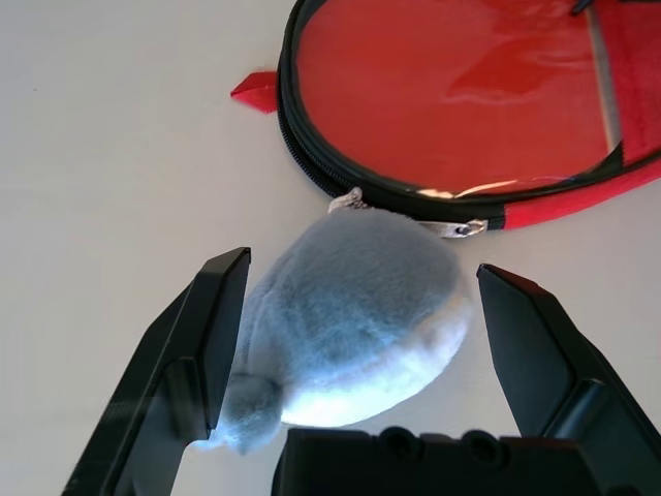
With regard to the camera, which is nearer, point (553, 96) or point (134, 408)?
point (134, 408)

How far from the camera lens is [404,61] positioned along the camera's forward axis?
21.6 centimetres

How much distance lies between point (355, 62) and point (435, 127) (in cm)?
5.8

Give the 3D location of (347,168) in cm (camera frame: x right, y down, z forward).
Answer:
(0.8, -3.7, 18.6)

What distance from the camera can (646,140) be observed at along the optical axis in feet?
0.596

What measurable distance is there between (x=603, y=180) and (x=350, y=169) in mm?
113

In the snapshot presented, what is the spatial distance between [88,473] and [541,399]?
0.280 feet

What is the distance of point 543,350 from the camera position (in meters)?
0.087

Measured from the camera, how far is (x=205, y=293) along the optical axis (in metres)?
0.094

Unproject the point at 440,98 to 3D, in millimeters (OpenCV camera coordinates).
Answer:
(57, -78, 208)

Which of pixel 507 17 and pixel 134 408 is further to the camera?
pixel 507 17

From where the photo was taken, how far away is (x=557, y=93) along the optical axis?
19.9cm

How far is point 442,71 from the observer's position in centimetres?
21.2

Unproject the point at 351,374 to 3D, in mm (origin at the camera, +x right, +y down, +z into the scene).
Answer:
(7, 39, 129)

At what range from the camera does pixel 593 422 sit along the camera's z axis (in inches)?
3.05

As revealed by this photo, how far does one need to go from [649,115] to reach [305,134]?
0.158 m

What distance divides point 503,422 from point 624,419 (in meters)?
0.118

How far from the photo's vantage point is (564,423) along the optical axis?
81 mm

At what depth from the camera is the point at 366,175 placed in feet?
0.603

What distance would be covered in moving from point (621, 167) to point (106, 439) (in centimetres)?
21.4

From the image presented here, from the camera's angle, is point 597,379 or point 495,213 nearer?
point 597,379
